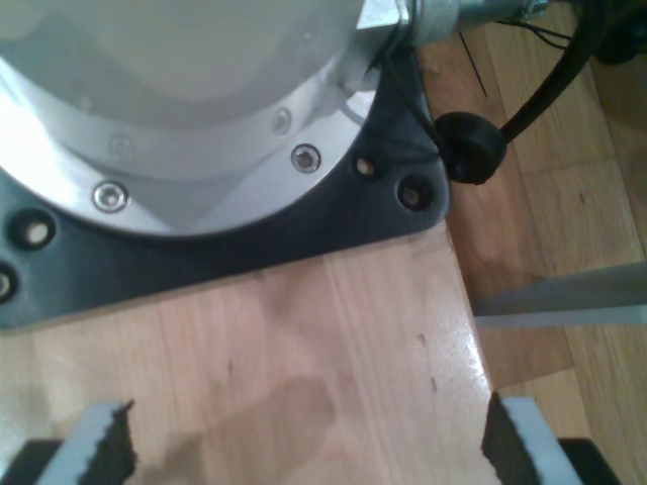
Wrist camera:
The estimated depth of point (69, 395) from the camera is 17.2 centimetres.
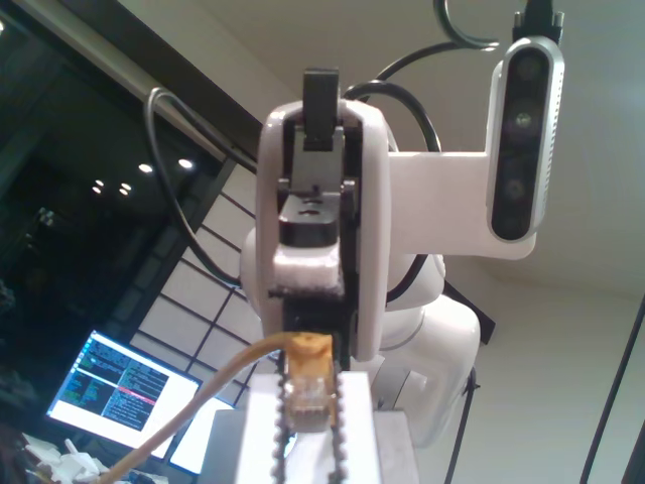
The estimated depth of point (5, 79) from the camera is 251.8 centimetres.
